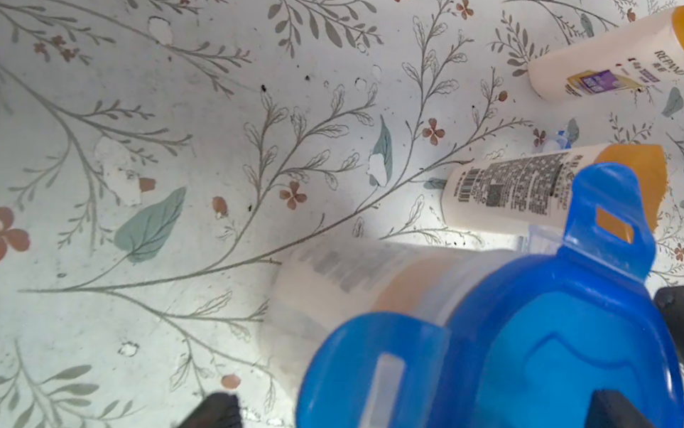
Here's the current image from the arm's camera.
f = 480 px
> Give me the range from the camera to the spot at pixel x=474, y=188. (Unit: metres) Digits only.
0.239
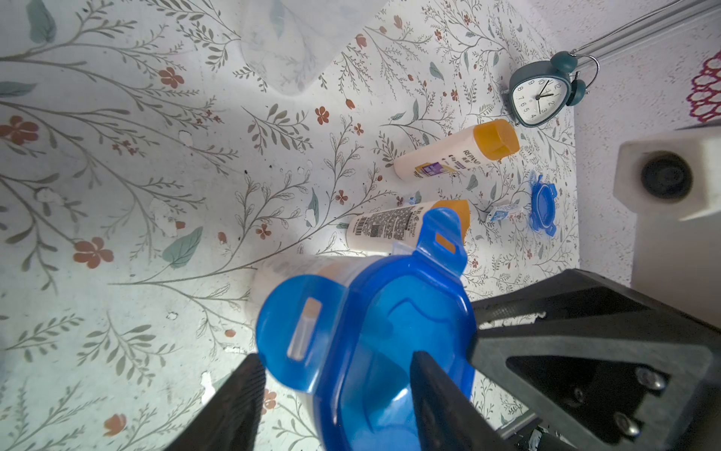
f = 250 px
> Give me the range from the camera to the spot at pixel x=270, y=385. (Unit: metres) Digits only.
0.211
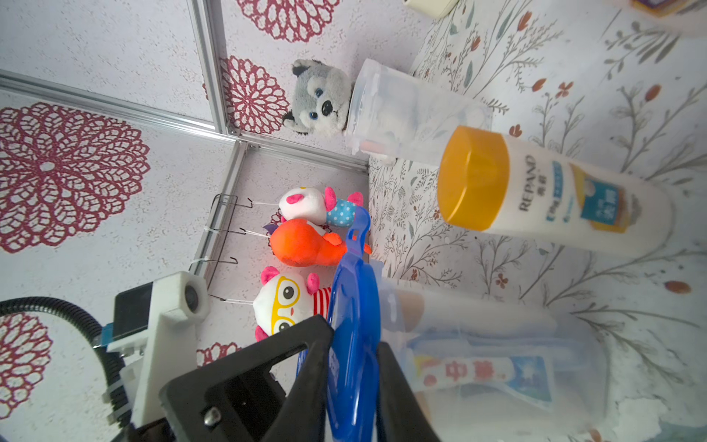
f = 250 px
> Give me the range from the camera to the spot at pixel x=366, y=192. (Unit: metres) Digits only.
0.755
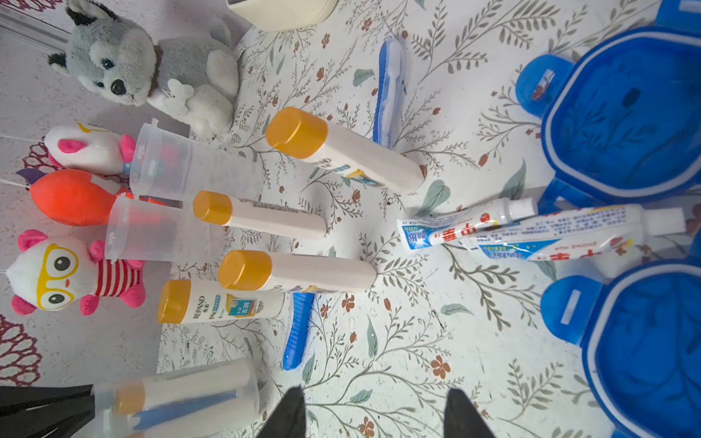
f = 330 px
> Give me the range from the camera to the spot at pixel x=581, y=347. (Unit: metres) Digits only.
0.162
